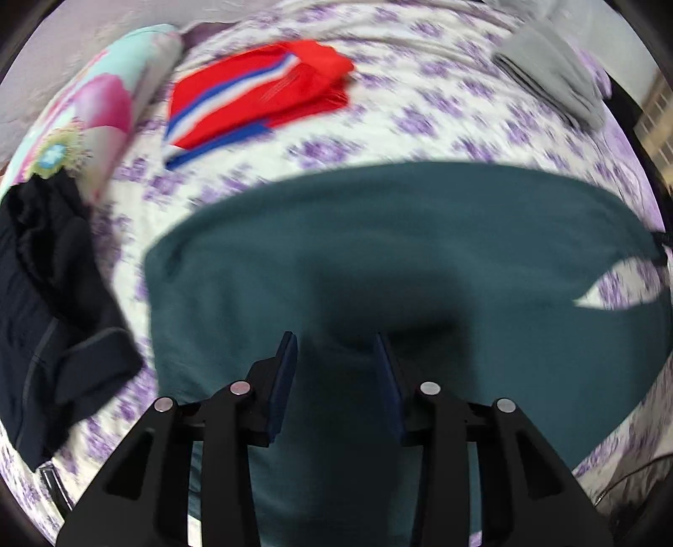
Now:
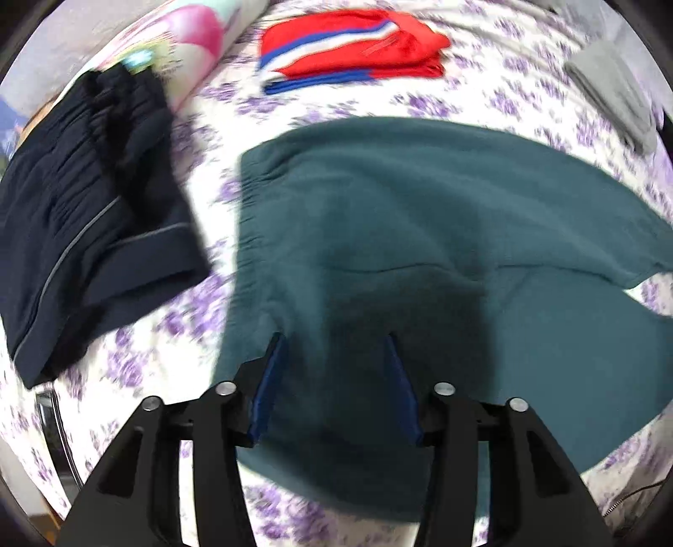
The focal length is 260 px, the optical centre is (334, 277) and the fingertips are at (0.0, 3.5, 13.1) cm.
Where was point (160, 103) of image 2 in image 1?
[74, 207]
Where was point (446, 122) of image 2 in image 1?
[338, 169]
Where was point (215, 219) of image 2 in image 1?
[137, 317]
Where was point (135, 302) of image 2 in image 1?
[93, 397]
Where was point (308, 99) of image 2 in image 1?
[204, 173]
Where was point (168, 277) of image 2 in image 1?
[111, 375]
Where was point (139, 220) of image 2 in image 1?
[79, 327]
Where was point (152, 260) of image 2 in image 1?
[95, 363]
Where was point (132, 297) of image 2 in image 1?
[89, 395]
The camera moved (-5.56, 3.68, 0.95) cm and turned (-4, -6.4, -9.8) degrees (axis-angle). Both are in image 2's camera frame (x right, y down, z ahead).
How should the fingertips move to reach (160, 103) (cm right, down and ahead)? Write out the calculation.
Match in image 1: (74, 207)
Lens distortion: too large to triangulate
Depth by eye ≈ 14.1 cm
Right of the camera ≈ -14.4 cm
Down from the camera ≈ -14.3 cm
Offset = (right, down, depth) - fingertips = (-14.4, -14.3, 14.1) - (0.0, 3.5, 13.1) = (-14.4, -17.8, 1.0) cm
Is that point where the fingertips would close? no
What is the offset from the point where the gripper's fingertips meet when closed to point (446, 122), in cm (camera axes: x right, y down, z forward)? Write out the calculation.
Match in image 1: (338, 169)
Lens distortion: too large to triangulate
Depth by eye ≈ 18.0 cm
Right of the camera ≈ 9.7 cm
Down from the camera ≈ -13.4 cm
Offset = (right, down, depth) - fingertips = (9.7, -13.4, 18.0) - (0.0, 3.5, 13.1) = (9.7, -16.9, 4.9) cm
Is that point where the fingertips would close? no
